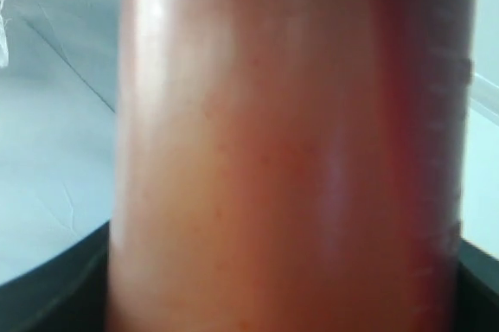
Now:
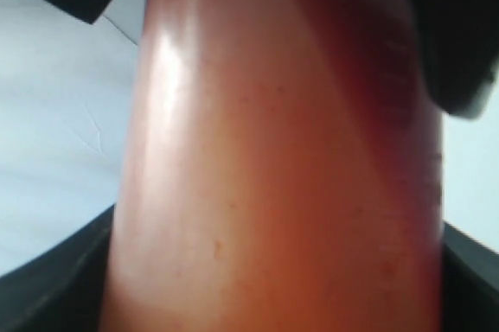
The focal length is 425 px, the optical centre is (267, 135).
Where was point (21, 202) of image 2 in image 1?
out of view
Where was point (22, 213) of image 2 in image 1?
out of view
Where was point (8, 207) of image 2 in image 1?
out of view
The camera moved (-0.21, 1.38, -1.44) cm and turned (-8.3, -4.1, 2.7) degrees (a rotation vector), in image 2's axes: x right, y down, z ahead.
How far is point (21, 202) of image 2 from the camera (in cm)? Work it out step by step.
Match in image 1: out of view, so can't triangulate
Estimated depth ≈ 86.0 cm
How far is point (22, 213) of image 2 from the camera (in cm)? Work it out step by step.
Match in image 1: out of view, so can't triangulate
Estimated depth ≈ 85.9 cm
